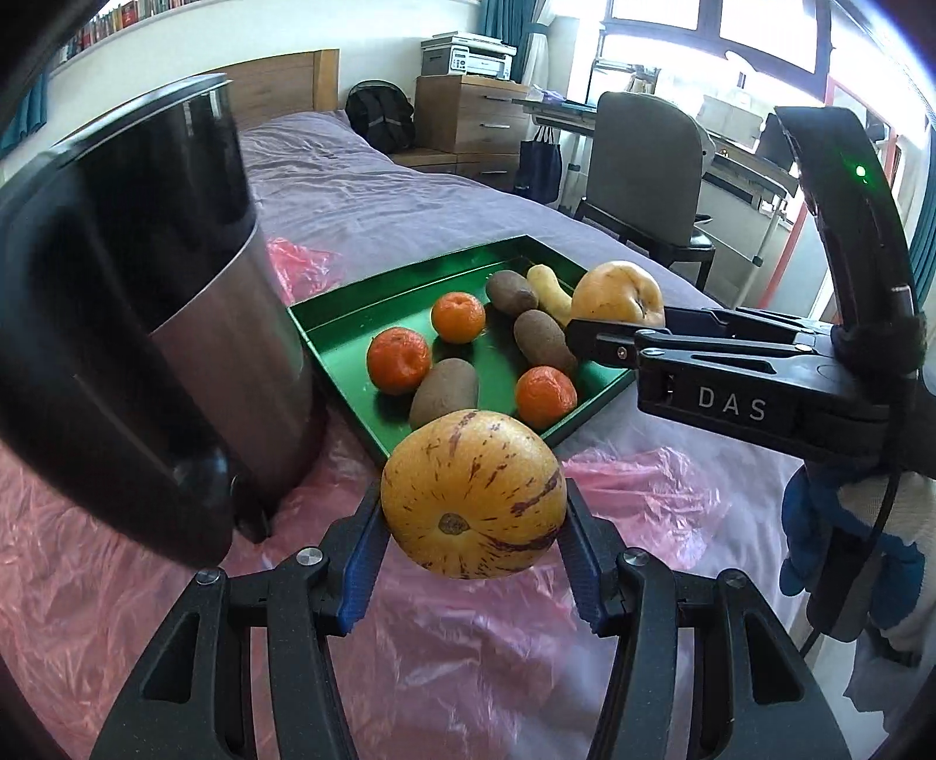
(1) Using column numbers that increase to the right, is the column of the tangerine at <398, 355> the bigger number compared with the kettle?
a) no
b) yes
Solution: b
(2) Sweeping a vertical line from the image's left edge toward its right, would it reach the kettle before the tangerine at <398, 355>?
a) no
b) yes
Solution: b
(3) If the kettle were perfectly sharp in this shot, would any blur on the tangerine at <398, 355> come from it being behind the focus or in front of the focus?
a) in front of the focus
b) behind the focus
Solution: b
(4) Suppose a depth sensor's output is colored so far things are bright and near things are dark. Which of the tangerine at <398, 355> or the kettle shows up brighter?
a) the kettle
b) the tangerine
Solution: b
